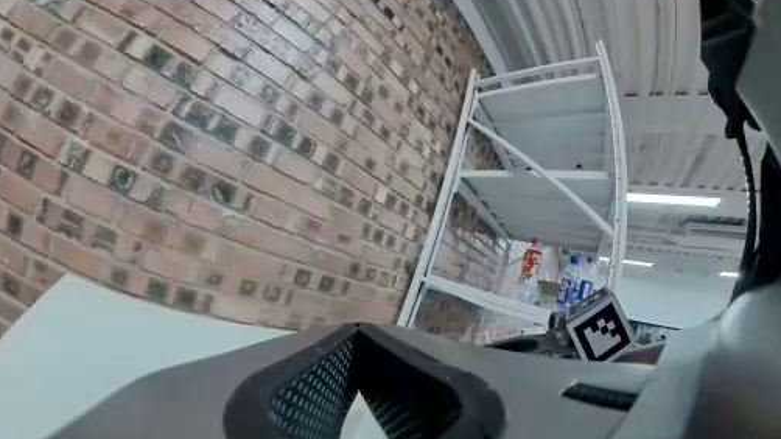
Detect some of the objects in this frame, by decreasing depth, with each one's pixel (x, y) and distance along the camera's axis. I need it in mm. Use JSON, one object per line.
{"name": "clear plastic bottle", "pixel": [528, 287], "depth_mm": 640}
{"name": "clear plastic bottle", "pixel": [570, 287], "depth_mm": 612}

